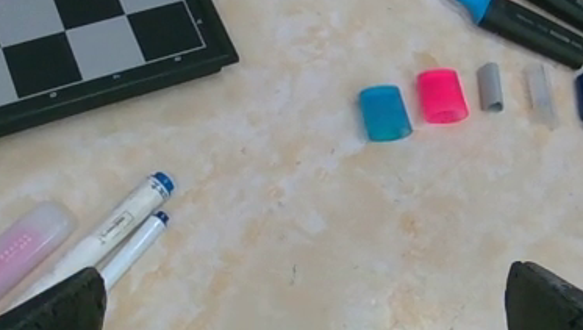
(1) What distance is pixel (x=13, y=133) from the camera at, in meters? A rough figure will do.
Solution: 0.37 meters
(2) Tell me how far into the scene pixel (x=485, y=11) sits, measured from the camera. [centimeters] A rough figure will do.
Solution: 44 centimeters
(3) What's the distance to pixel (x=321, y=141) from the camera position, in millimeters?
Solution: 399 millimeters
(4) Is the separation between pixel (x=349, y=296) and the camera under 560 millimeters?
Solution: Yes
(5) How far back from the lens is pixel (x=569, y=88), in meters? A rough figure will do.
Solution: 0.44 meters
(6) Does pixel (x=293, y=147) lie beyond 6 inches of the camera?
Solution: Yes
